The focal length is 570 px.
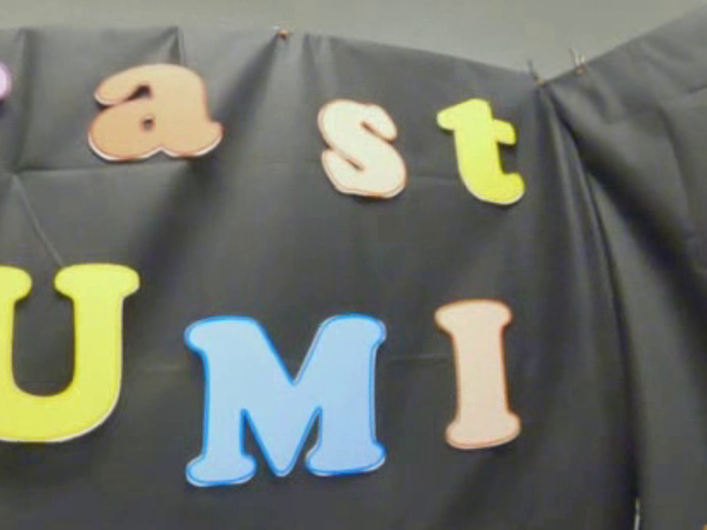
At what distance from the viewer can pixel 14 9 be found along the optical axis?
82.97 inches

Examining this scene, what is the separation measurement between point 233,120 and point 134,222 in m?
0.339

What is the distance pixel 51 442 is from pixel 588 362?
3.703 ft

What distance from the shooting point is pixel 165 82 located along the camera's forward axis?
107.7 cm

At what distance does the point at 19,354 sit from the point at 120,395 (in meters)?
0.188

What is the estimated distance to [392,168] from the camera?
1207 mm

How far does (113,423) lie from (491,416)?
0.733 m

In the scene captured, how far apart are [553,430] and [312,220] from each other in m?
0.709

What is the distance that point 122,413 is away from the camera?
2.634ft

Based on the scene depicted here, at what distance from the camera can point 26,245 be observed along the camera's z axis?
0.839 metres

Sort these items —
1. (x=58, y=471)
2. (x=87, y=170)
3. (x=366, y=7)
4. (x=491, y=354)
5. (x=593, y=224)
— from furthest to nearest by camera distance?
(x=366, y=7), (x=593, y=224), (x=491, y=354), (x=87, y=170), (x=58, y=471)

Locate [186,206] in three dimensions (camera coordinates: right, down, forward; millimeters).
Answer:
(-301, -125, 986)

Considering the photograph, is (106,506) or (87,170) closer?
(106,506)

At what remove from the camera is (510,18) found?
8.333 feet

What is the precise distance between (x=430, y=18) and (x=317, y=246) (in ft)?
6.850

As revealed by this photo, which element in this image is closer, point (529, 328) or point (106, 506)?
point (106, 506)

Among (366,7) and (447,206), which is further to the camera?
(366,7)

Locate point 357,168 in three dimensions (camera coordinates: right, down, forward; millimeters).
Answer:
(19, -228, 1170)

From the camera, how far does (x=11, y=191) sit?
34.10 inches

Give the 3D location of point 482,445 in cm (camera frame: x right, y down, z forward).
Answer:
(28.3, 38.5, 105.1)

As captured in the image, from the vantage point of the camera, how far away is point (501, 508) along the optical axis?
1018mm

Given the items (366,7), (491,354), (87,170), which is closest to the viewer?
(87,170)

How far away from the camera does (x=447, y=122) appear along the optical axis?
1328 millimetres
